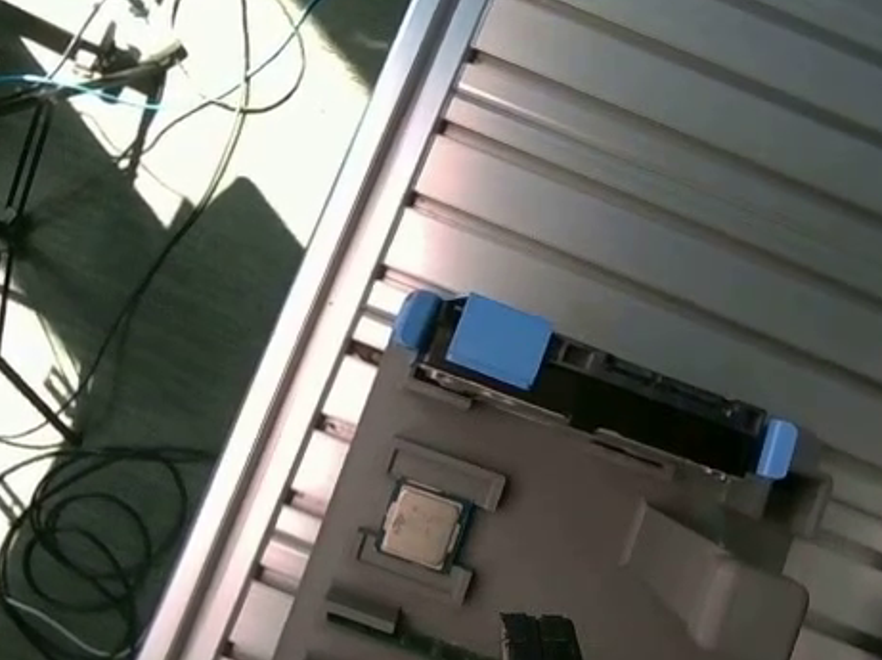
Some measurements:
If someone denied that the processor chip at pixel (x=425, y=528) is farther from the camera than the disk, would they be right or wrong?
wrong
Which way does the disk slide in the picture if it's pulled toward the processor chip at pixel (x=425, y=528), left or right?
left
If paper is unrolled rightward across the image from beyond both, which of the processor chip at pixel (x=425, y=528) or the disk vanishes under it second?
the disk
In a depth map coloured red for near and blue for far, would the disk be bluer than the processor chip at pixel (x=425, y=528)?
no
